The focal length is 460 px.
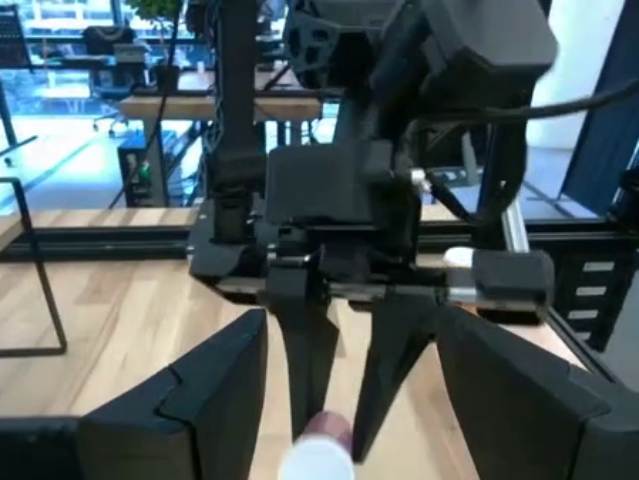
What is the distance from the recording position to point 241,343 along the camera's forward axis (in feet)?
0.273

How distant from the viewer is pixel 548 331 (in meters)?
0.505

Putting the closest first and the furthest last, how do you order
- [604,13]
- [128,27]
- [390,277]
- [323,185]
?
1. [323,185]
2. [390,277]
3. [604,13]
4. [128,27]

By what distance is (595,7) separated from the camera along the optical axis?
3.074 m

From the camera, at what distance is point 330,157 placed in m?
0.189

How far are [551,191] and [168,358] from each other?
3569mm

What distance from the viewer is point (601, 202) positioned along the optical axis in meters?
3.062

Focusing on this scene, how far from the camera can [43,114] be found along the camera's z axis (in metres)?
3.688

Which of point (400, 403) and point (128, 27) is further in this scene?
point (128, 27)

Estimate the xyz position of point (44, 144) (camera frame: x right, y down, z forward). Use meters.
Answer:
(-2.242, -0.777, 3.695)

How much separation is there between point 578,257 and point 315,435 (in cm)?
63.9

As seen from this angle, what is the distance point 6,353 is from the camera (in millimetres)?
446

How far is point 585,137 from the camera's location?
10.295 feet

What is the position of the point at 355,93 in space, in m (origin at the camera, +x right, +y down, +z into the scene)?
(0.019, -0.081, 0.255)

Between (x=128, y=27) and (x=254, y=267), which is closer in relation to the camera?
(x=254, y=267)

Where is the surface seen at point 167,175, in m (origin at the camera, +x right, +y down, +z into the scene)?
(-0.657, -0.275, 1.972)

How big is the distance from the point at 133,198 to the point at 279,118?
1.090m

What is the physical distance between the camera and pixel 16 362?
43.6cm

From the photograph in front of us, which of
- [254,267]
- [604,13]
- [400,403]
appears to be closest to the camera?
[254,267]

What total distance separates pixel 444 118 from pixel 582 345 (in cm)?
38.1

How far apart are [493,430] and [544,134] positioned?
4.167 metres

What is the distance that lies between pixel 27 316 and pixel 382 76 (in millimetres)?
479
